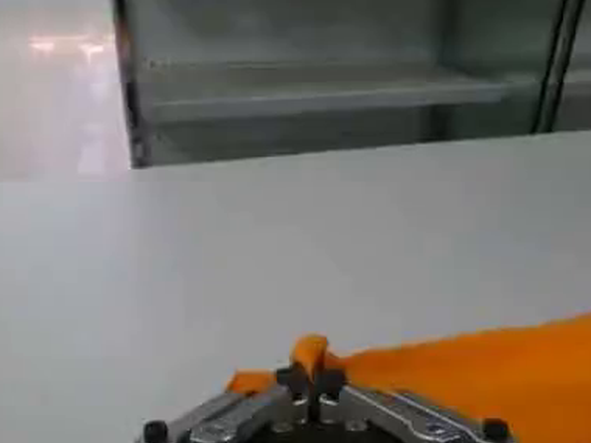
depth at the spot at (220, 334): 30.2 centimeters
the spot at (461, 55) depth estimate: 152.4 centimeters
the spot at (56, 142) depth from viewpoint: 161.5 centimeters
nearer to lens (the spot at (70, 2) / the spot at (55, 437)): The spot at (55, 437)
the spot at (80, 265) camera distance: 37.0 centimeters
Distance (the spot at (55, 437), the spot at (70, 2)): 151.9 centimeters
distance from camera to the spot at (173, 291): 34.4 centimeters
